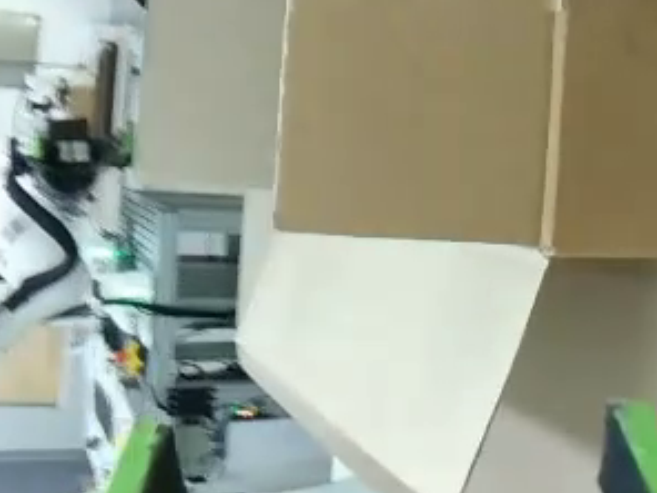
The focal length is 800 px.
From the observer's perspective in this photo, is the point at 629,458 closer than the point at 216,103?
Yes

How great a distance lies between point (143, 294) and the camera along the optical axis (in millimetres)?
2341

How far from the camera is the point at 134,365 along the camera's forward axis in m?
2.329

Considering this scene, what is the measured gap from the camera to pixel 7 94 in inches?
198.83

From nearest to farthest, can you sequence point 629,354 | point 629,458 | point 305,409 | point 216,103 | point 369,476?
point 629,458, point 629,354, point 216,103, point 369,476, point 305,409

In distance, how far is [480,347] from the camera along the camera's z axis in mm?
381

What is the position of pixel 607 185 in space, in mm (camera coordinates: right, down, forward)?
(130, -28, 359)

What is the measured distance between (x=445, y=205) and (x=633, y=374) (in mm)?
173

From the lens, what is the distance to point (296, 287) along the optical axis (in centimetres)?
59.1

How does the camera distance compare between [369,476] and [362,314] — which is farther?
[369,476]

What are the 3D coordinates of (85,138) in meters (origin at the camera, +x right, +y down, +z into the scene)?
(-0.280, -0.121, 0.892)

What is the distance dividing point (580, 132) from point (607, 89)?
27mm

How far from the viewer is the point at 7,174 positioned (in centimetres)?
91.0

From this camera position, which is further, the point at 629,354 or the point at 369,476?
the point at 369,476

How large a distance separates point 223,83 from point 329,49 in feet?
0.938

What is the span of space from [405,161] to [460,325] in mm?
102

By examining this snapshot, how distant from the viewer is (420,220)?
1.145ft

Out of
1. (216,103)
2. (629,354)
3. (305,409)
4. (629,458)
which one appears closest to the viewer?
(629,458)

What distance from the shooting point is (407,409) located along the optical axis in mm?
418

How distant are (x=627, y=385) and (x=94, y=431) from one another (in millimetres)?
2685

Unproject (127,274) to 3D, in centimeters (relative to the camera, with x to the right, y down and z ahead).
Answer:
(-62.3, 8.9, 244.9)

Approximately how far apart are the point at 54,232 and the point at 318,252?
0.489 m

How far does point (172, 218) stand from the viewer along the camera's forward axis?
2.260m
